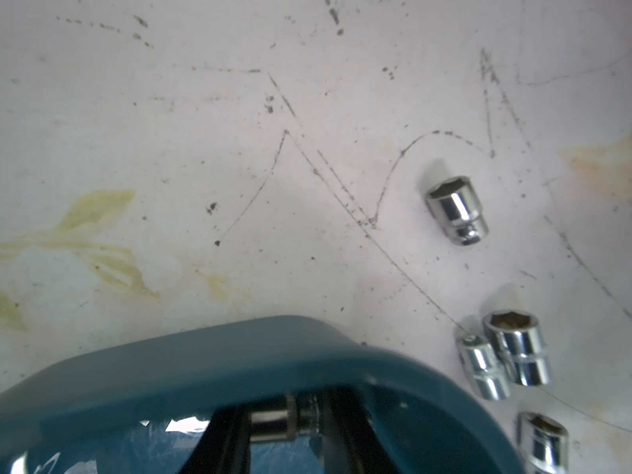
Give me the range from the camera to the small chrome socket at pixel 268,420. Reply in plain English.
The depth of the small chrome socket at pixel 268,420 is 8.4 centimeters.

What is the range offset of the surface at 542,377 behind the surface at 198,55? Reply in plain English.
Seen from the camera, the surface at 542,377 lies further off than the surface at 198,55 by about 2.9 centimeters.

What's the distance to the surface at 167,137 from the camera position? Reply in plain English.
The depth of the surface at 167,137 is 10.1 centimeters.

